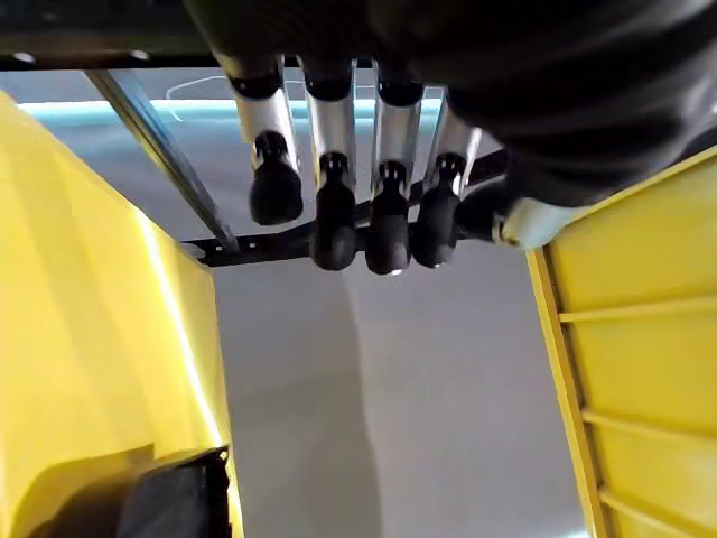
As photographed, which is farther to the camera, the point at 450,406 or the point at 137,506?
the point at 450,406

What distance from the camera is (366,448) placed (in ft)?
2.364

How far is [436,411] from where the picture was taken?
29.66 inches

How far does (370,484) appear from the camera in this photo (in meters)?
0.715

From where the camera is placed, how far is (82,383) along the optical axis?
0.072m

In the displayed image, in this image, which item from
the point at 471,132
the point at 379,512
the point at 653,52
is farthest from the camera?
the point at 379,512

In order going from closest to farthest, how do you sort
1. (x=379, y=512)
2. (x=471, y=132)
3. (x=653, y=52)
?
1. (x=653, y=52)
2. (x=471, y=132)
3. (x=379, y=512)

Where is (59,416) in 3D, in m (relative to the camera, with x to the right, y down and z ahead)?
(-0.055, 0.023, 0.063)

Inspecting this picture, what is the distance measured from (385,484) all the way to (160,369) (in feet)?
2.366

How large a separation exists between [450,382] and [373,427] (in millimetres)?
192

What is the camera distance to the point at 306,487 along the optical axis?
2.280 feet

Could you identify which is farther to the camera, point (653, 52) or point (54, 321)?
point (54, 321)

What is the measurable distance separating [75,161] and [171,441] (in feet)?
0.277

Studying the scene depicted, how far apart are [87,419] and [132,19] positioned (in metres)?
0.075

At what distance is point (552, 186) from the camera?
6.8 centimetres

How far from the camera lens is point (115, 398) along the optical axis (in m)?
0.084

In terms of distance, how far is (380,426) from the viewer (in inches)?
28.79

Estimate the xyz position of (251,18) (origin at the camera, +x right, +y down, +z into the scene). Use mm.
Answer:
(-22, -51, 66)

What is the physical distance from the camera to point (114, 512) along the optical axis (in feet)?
0.213

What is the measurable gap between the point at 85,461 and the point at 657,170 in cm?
11.3

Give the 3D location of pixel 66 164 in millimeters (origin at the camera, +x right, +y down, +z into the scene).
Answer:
(-72, -30, 84)

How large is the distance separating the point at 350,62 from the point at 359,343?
68.3cm

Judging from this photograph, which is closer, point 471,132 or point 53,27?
point 53,27
